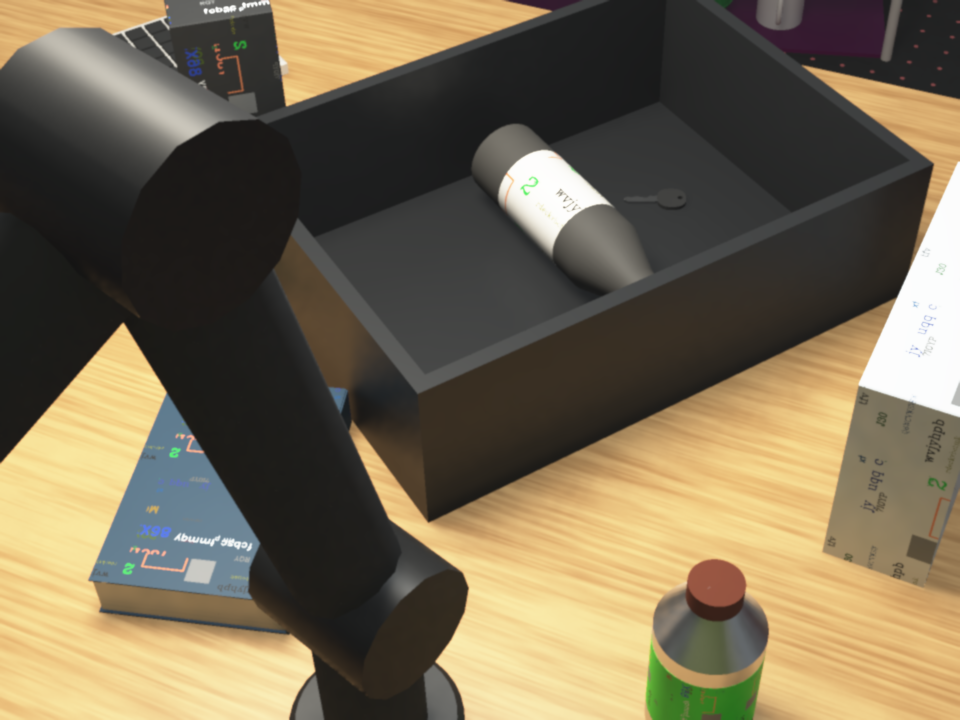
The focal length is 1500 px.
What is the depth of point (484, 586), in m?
0.923
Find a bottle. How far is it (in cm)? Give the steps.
Pixel: (559, 211)
Opposite edges: (533, 242), (590, 185)
Span in pixels = sqrt((590 - 533)**2 + (242 - 185)**2) = 81 px
Real span ~ 6.0 cm
Depth = focal length * real span / span in pixels = 1500 * 6.0 / 81 = 111.1 cm
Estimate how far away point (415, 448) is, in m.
0.920
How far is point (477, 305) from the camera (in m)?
1.097
